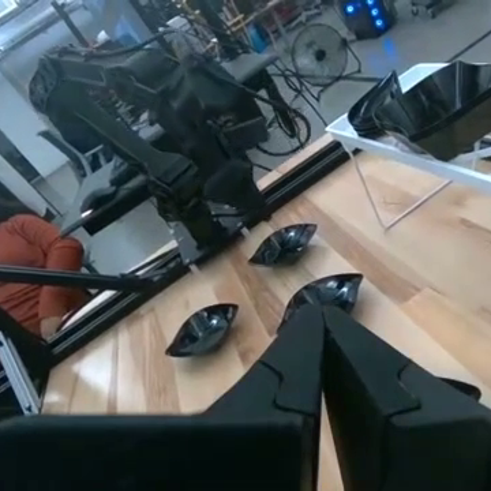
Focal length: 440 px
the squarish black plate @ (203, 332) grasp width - 8.3 cm
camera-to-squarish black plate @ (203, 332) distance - 54.0 cm
